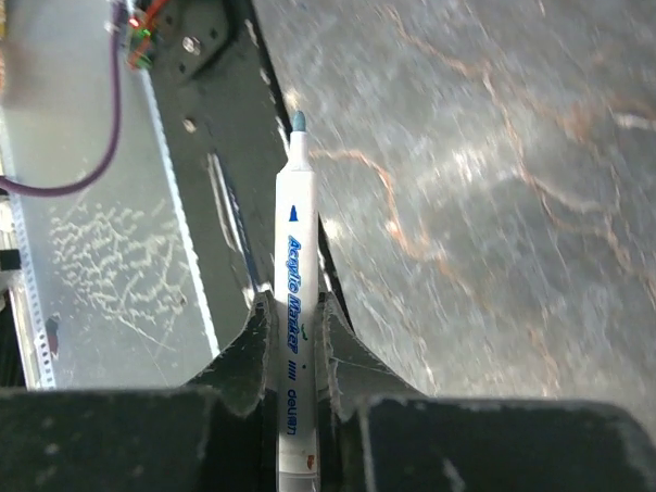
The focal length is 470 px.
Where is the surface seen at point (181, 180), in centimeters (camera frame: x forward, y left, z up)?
(35.0, 11.1, 4.9)

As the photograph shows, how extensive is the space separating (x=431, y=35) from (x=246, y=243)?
0.168 m

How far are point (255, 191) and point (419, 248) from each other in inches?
4.78

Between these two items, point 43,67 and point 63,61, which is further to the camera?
point 43,67

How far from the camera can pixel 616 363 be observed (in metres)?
0.180

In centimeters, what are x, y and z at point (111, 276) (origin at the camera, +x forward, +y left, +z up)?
(43.6, 20.6, -2.9)

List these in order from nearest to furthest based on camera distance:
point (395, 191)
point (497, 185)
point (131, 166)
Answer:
point (497, 185) < point (395, 191) < point (131, 166)

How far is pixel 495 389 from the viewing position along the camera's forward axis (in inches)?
8.29

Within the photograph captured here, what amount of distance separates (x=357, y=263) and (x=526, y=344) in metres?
0.092

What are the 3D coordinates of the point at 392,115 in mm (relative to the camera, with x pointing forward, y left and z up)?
(235, -32, 64)

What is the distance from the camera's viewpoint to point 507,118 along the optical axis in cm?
20.0

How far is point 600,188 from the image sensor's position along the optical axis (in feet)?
0.591

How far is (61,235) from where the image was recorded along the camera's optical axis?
50.9 cm

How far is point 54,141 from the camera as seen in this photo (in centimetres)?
50.6

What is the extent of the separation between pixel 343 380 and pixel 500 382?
0.152 m

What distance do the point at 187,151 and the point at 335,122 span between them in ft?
0.450

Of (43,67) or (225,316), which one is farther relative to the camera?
(43,67)

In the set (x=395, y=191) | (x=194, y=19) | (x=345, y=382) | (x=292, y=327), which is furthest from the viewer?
(x=194, y=19)

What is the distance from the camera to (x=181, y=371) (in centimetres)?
36.8

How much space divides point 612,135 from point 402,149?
0.088 m

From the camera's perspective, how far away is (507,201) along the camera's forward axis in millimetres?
202

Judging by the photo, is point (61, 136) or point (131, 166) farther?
point (61, 136)

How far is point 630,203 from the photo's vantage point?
17.4 cm
